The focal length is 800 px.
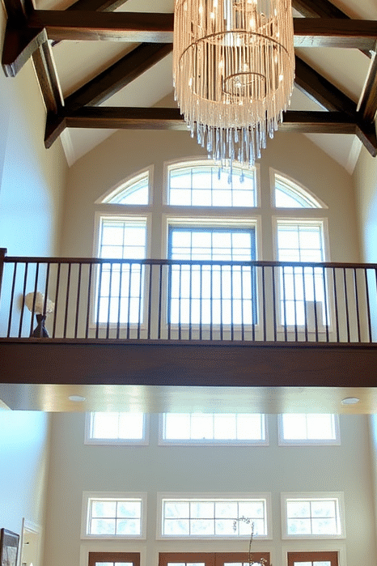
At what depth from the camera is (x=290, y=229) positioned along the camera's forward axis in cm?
1161

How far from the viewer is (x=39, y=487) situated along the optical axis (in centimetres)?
973

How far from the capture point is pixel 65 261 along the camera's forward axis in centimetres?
766

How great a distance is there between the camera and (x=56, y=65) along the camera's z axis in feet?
31.7

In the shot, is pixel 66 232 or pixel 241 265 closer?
pixel 241 265

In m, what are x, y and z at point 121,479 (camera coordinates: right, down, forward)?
(-0.87, 2.57, 10.32)

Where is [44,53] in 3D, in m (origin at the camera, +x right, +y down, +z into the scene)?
(-1.62, -2.56, 9.15)

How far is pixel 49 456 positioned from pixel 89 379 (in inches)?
137

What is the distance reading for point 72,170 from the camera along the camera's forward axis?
11.8 meters

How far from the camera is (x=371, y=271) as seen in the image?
1088 centimetres

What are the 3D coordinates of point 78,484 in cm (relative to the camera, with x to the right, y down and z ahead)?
(-143, 262, 1030)

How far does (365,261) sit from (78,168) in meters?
4.36

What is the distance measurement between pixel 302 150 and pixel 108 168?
289 centimetres

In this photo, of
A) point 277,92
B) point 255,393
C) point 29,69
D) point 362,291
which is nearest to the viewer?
point 277,92

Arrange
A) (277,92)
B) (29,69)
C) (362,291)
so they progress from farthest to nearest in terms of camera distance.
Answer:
(362,291), (29,69), (277,92)

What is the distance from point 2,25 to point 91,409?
3939 millimetres

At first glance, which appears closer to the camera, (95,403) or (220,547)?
(95,403)

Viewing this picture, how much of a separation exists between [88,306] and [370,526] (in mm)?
5201

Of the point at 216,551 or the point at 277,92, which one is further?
the point at 216,551

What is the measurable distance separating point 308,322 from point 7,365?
4902mm

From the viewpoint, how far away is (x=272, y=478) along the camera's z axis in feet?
33.8

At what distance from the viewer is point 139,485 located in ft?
33.8

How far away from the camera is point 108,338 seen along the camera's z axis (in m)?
7.40
